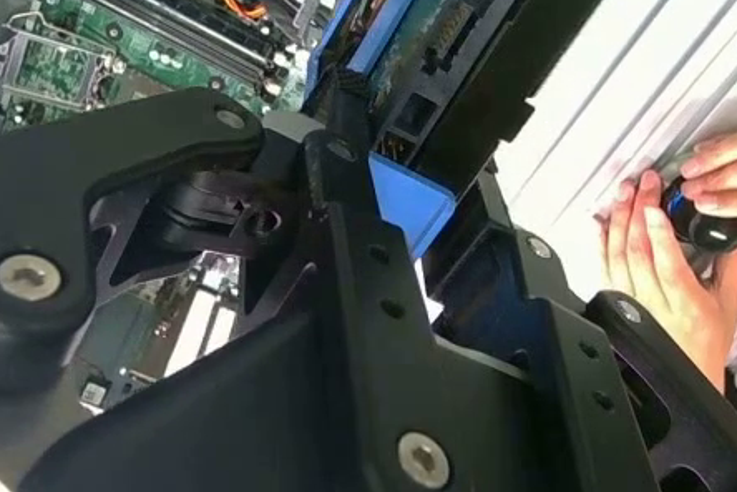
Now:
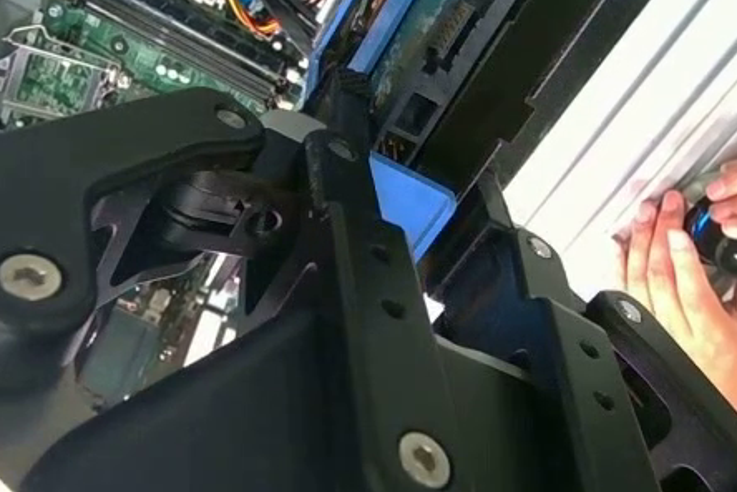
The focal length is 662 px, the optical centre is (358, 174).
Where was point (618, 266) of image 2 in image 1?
[600, 245]
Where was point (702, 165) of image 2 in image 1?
[678, 146]
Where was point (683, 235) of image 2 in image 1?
[658, 212]
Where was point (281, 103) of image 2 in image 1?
[269, 87]
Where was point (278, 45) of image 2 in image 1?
[265, 30]
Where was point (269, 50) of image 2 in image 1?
[257, 35]
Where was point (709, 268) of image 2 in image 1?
[685, 245]
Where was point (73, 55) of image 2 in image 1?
[70, 41]
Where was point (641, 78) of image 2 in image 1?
[617, 61]
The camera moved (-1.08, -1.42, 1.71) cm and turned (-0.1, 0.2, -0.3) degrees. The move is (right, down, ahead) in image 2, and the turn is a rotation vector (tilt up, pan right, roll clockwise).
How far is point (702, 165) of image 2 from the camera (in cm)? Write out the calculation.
In image 1: (678, 146)
Lens distortion: small
With the camera's turn undone = (678, 146) rotated by (0.1, -0.2, 0.3) degrees = (675, 147)
Shift in x = 675 - 702 = -27 px
Pixels from centre = 675 - 358 = 317 px
Depth = (focal length * move right - pixels from centre * move ahead) / shift = (662 * (-1.08) - 317 * 1.71) / (-27) = (-714.96 - 542.07) / (-27) = -1257.03 / (-27) = 46.6 cm
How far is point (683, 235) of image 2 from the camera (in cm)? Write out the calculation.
In image 1: (658, 212)
Lens distortion: small
With the camera's turn undone = (658, 212) rotated by (0.1, -0.2, 0.3) degrees = (655, 212)
Shift in x = 655 - 683 = -28 px
Pixels from centre = 655 - 358 = 297 px
Depth = (focal length * move right - pixels from centre * move ahead) / shift = (662 * (-1.08) - 297 * 1.71) / (-28) = (-714.96 - 507.87) / (-28) = -1222.83 / (-28) = 43.7 cm
